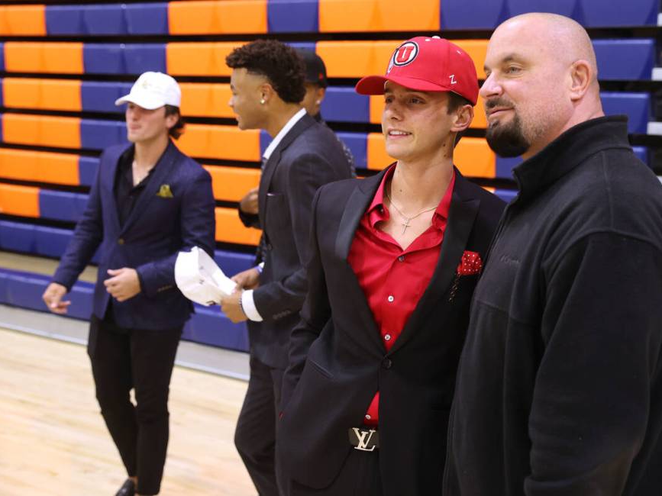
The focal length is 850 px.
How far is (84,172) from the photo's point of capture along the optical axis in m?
5.52

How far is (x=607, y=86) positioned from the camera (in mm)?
3884

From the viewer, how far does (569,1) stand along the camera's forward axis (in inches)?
148

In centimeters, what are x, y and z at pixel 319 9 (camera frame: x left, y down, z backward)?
(6, -127, -453)

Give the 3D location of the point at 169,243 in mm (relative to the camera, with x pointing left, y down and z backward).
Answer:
(575, -15, -3035)

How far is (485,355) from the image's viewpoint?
1.31 meters

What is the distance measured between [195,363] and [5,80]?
2530 mm

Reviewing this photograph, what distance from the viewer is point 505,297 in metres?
1.29

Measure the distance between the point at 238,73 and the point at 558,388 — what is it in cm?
186

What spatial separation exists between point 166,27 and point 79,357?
2.03m

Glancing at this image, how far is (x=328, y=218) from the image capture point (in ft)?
6.05

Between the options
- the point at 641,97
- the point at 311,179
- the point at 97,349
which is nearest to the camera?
the point at 311,179

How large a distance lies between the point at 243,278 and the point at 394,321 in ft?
3.80

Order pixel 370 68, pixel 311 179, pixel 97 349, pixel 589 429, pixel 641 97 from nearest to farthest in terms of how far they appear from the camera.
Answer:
pixel 589 429 → pixel 311 179 → pixel 97 349 → pixel 641 97 → pixel 370 68

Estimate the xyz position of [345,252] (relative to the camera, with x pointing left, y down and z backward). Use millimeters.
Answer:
(-30, 9, -1737)

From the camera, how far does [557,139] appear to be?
1.28m

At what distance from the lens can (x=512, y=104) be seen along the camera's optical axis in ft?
4.49

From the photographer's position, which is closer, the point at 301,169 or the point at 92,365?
the point at 301,169

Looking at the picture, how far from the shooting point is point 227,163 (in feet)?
16.9

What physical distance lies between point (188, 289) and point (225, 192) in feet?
8.06

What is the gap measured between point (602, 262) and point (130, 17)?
4661 mm

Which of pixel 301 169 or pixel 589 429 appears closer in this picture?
pixel 589 429

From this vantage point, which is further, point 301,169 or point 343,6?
point 343,6
